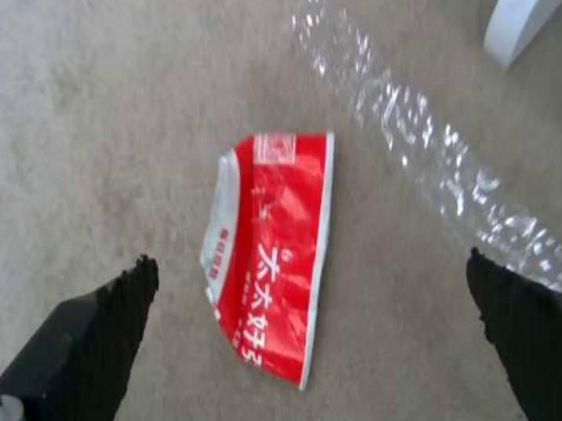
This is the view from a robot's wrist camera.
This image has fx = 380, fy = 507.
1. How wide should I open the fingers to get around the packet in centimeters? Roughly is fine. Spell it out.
nine centimetres
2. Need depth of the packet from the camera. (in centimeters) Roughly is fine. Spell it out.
thirty-two centimetres
